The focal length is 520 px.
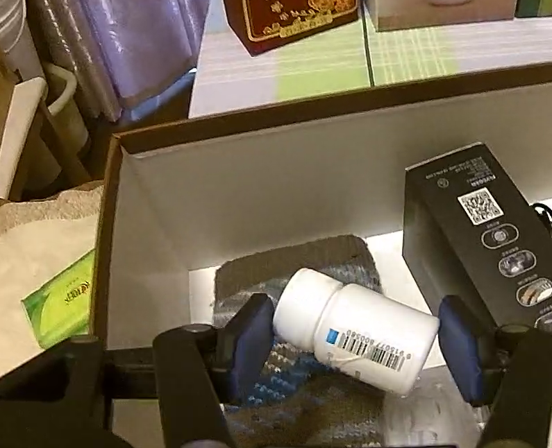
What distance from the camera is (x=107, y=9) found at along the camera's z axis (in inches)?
52.79

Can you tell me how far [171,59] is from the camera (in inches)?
60.59

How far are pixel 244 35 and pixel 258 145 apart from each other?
0.225 metres

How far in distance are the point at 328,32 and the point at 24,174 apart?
80.4cm

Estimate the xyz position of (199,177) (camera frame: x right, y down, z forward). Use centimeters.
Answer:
(-3.7, -2.2, 24.5)

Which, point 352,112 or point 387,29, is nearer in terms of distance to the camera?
point 352,112

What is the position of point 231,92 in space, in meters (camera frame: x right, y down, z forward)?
(-0.037, -0.105, 0.408)

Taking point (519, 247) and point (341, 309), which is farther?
point (519, 247)

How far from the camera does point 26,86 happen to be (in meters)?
1.089

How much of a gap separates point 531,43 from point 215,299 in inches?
13.66

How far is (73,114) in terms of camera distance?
1370 millimetres

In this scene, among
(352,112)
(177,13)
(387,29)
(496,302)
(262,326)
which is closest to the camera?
(262,326)

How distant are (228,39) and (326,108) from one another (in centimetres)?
26.2

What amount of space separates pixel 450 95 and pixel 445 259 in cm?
7.5

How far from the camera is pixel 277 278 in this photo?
0.876 ft

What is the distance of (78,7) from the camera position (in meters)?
1.296

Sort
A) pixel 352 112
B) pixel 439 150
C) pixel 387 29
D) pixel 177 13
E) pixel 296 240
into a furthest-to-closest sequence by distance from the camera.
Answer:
pixel 177 13, pixel 387 29, pixel 296 240, pixel 439 150, pixel 352 112

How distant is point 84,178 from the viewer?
1343 mm

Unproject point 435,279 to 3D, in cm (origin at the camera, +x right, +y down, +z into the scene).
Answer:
(7.7, 2.8, 24.4)

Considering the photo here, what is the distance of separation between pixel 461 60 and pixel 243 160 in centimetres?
25.1

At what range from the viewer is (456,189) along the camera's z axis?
22.3 cm

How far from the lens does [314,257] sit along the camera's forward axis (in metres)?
0.271
